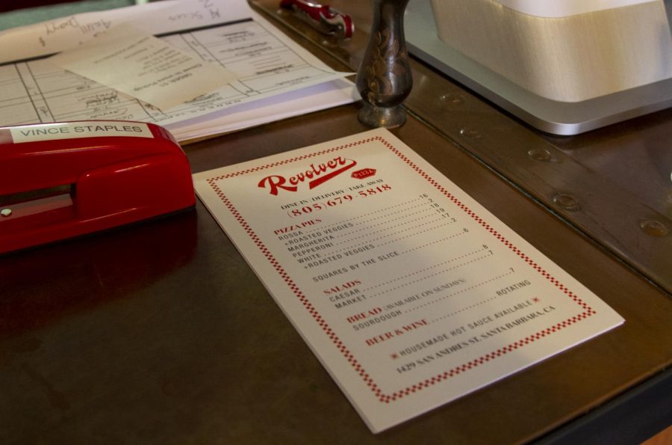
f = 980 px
What depth would a depth sensor at the camera report for the beige paper at (144,68)?
A. 3435mm
B. 1986mm
C. 663mm
D. 1148mm
C
What depth would a depth sensor at the camera report for the paper menu at (397,273)?
A. 122mm
B. 245mm
C. 490mm
C
What depth would a depth sensor at the camera report for the white label on stapler at (80,131)?
A. 313mm
B. 505mm
C. 195mm
D. 121mm
B
What depth would a depth sensor at the camera report for the spot at (145,292)?
A. 479mm
B. 270mm
C. 86mm
D. 152mm
A
What depth would a depth sensor at the camera report for the spot at (366,199)?
A. 2919mm
B. 545mm
C. 954mm
D. 1669mm
B
What depth would a depth sensor at the camera report for the spot at (652,244)?
A. 516mm
B. 270mm
A
Work out how far the spot at (381,71) is from the camera's viewpoint.
A. 284mm
B. 591mm
B
Based on this photo, what's the distance between the beige paper at (144,68) and the white label on stapler at (80,131)?
A. 169mm
B. 95mm
A
